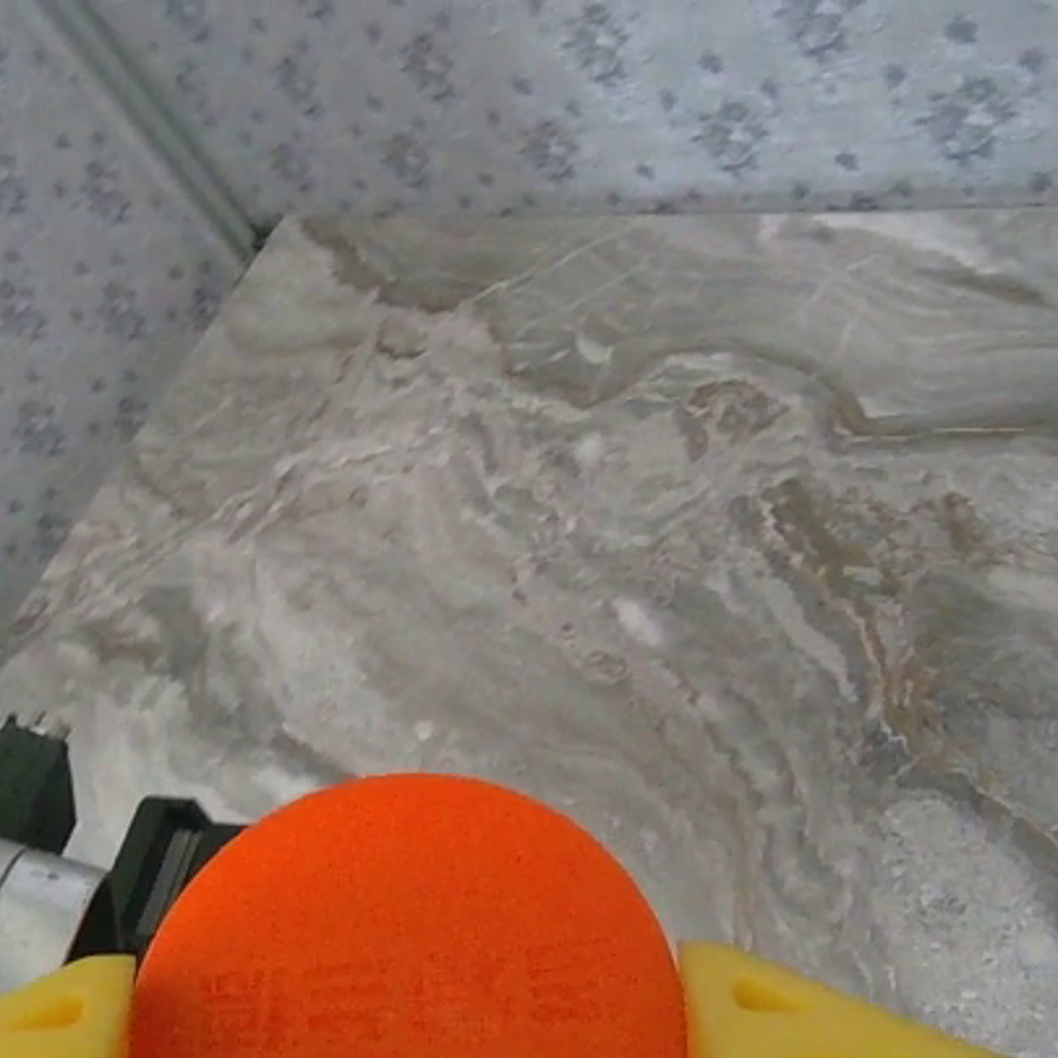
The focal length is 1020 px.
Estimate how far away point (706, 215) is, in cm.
57.8
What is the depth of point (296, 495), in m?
0.630
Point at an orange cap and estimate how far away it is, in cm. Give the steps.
Location: (406, 1007)
Edge pixels: (134, 1014), (683, 1014)
Apparent span = 683 - 134 = 549 px
True span ~ 4.3 cm
Distance = focal length * true span / apparent span = 1020 * 4.3 / 549 = 8.0 cm
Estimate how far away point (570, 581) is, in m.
0.499
